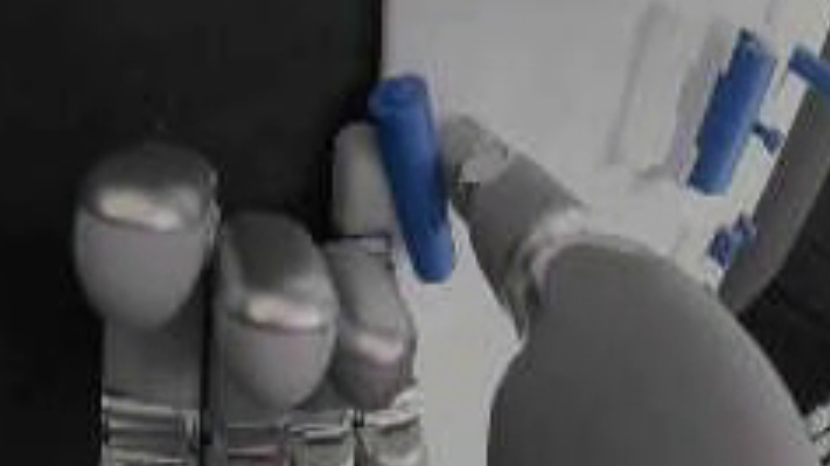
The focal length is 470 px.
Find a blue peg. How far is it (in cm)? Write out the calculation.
Pixel: (415, 176)
Edges: (391, 77), (442, 281)
Apparent span = √((442 − 391)² + (281 − 77)²) = 210 px
Real span ≈ 5.5 cm
Depth = focal length × real span ÷ apparent span = 470 × 5.5 ÷ 210 = 12.3 cm
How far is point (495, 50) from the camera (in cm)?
13.3
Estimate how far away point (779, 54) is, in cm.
23.2
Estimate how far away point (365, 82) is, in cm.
12.4
